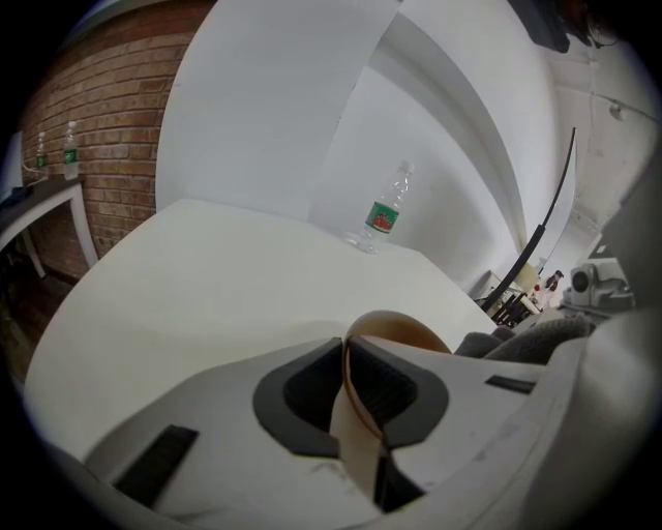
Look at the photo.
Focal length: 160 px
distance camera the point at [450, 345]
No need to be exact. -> 20 cm
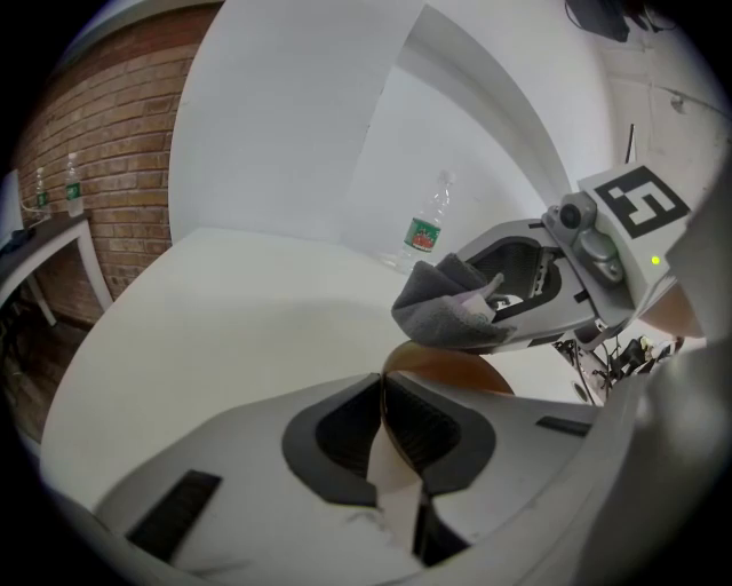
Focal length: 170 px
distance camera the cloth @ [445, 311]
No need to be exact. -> 9 cm
